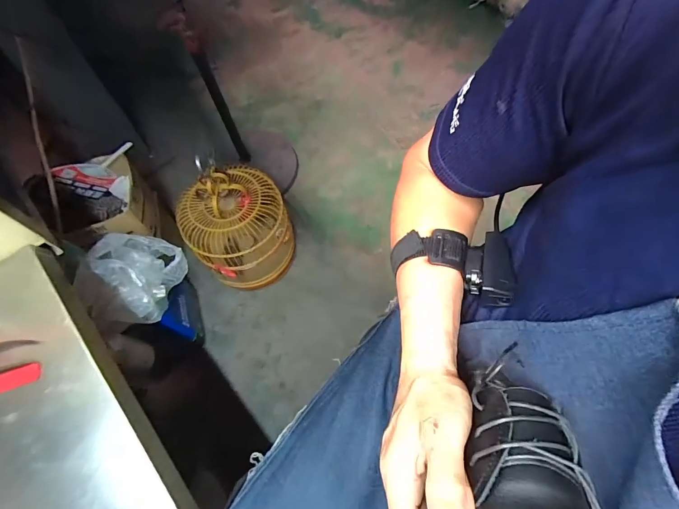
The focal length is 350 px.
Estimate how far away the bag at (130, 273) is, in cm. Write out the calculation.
Edges: (85, 259), (186, 259)
True span ~ 24.3 cm
Apparent span = 186 - 85 = 101 px
Depth = focal length * true span / apparent span = 350 * 24.3 / 101 = 84.2 cm
